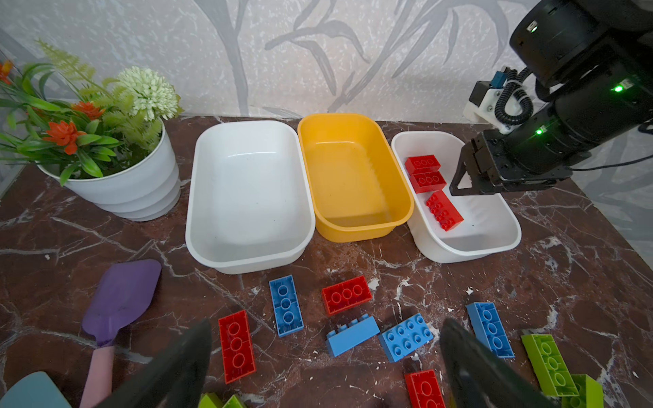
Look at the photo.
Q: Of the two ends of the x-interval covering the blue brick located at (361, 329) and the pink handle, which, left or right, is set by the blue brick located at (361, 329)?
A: right
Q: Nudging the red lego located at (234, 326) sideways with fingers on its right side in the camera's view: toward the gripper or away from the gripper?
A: away from the gripper
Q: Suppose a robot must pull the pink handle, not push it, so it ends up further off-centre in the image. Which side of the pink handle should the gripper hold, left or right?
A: left
